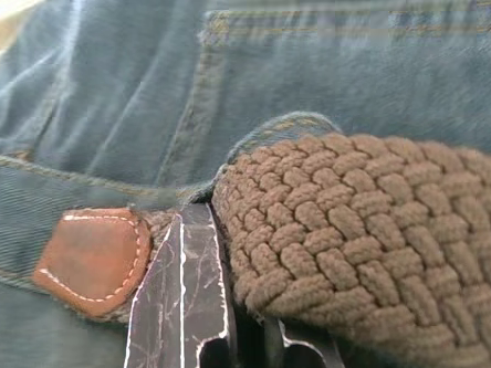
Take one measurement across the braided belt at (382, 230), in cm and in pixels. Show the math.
True span ≈ 3.2 cm
Edge pixels: (377, 352), (386, 138)
Span in pixels = √((386 − 377)² + (352 − 138)²) = 214 px
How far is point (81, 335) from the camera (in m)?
0.108
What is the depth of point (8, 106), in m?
0.210
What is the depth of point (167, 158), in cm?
14.4
